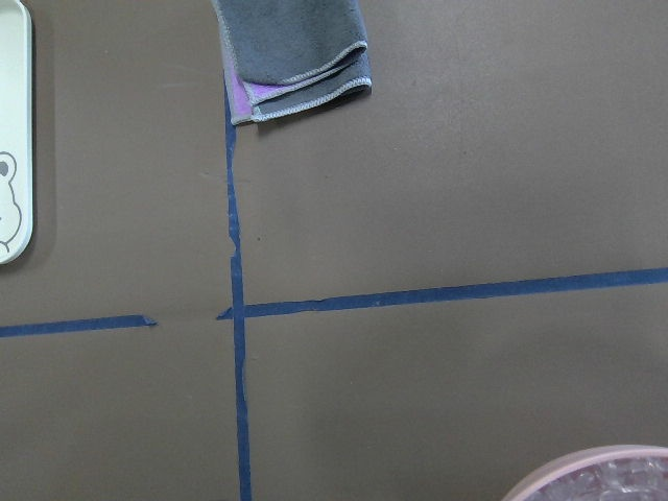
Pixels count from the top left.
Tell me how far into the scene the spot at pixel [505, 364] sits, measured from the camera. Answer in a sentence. From the lens, the spot at pixel [505, 364] is about 33.9 cm away.
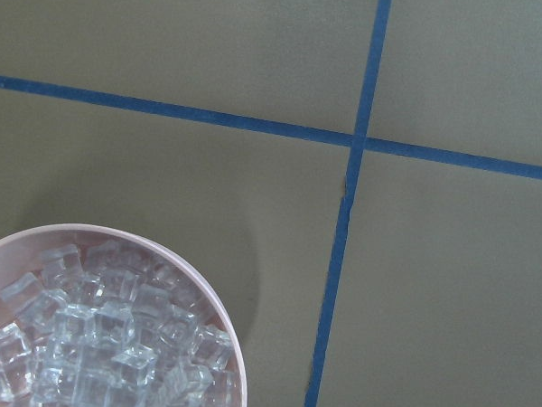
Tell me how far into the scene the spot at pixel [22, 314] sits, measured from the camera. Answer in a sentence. From the lens, the spot at pixel [22, 314] is about 29.1 cm away.
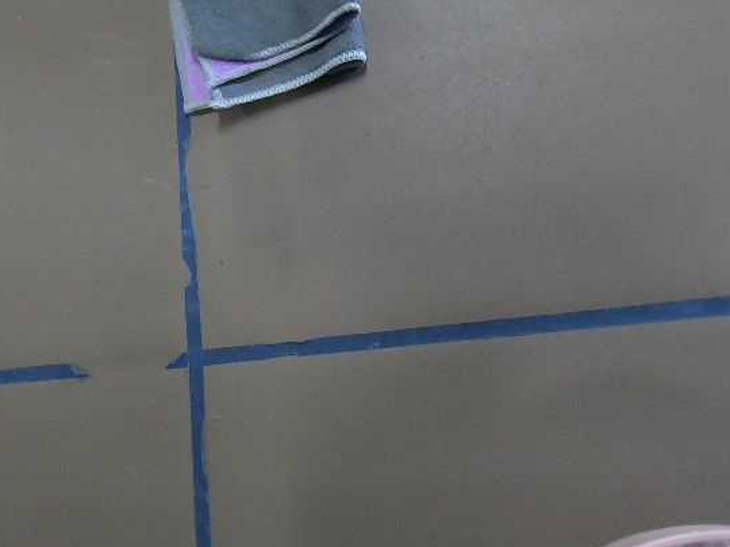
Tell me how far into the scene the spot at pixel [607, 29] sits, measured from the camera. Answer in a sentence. From the lens, the spot at pixel [607, 29] is about 36.1 cm away.
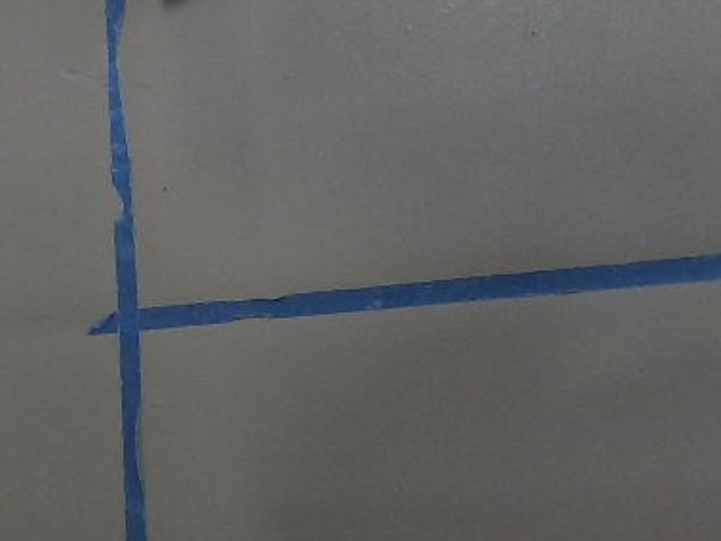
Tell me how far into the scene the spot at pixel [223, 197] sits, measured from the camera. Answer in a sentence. From the lens, the spot at pixel [223, 197] is about 38.9 cm away.
